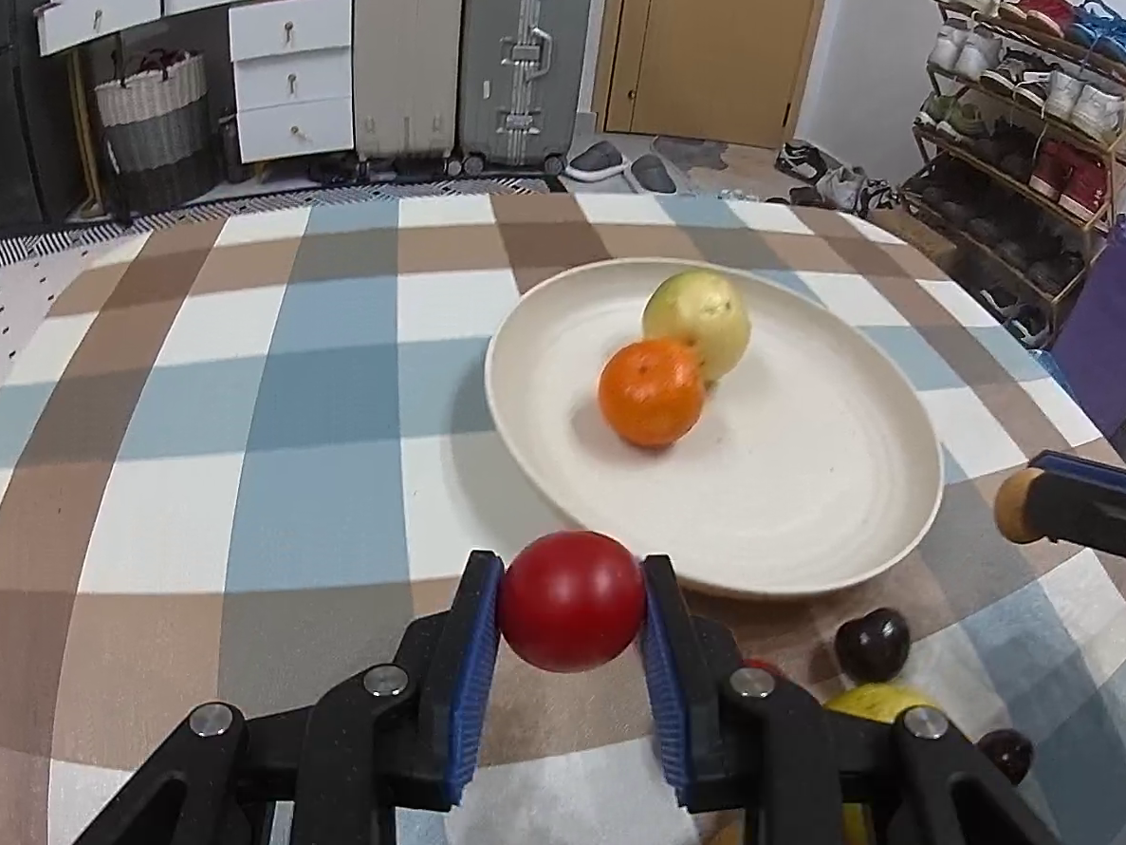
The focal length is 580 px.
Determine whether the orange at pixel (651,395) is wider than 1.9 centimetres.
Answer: Yep.
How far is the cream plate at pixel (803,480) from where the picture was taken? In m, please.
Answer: Around 0.253 metres.
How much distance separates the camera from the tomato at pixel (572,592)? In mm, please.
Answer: 94 millimetres.
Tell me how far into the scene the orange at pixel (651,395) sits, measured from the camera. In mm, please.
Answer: About 237 millimetres from the camera.
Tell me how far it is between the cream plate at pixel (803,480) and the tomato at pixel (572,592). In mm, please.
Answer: It's about 192 millimetres.
